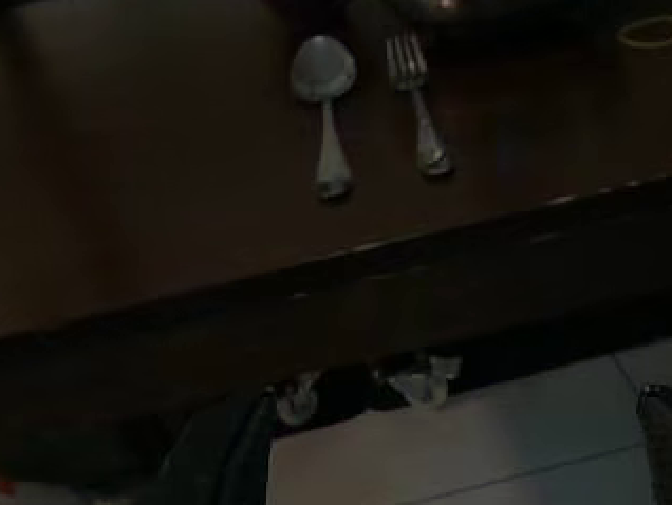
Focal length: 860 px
The z-distance from the camera to the spot at (411, 421) is 53 inches.
A string stretched from the spot at (425, 330) to the spot at (163, 324) would measure 4 inches.
The camera sees the spot at (516, 3) at a depth of 19 inches.
The image puts the spot at (425, 330) at a depth of 14 inches.
The camera sees the spot at (195, 267) at a depth of 15 inches.
